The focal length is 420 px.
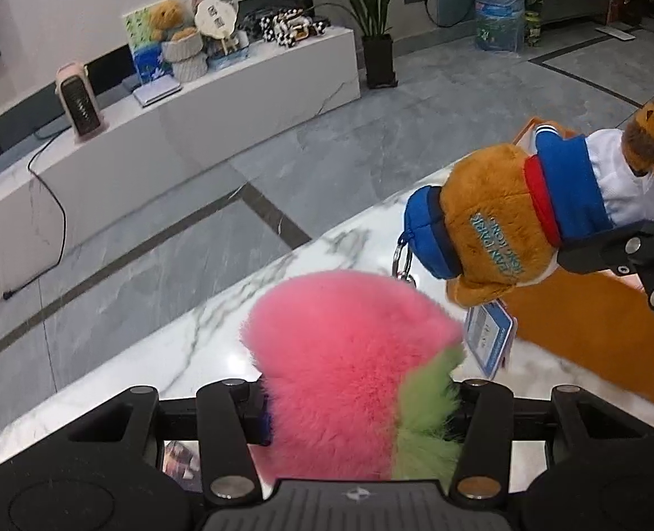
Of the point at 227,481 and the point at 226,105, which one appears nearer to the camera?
the point at 227,481

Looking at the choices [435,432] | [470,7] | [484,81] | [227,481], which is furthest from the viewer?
[470,7]

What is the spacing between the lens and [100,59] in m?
1.245

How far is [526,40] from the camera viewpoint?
1923 mm

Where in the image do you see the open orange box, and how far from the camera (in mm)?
(631, 345), 275 mm

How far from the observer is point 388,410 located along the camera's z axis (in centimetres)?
9.3

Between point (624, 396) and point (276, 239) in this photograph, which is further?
point (276, 239)

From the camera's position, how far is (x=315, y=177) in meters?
1.295

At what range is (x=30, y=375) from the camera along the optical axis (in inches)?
36.42

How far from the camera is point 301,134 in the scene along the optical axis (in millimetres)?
1498

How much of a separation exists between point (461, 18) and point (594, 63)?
80.6 centimetres

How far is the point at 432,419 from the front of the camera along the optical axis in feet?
0.301

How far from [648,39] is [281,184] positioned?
10.104ft

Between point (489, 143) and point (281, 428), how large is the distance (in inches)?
55.24

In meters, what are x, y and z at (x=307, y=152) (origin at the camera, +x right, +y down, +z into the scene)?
(-0.070, -0.387, 1.405)

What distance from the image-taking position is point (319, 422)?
0.093 meters

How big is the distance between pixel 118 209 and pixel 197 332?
106.0cm

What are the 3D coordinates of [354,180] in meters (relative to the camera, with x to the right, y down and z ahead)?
(0.082, -0.258, 1.255)
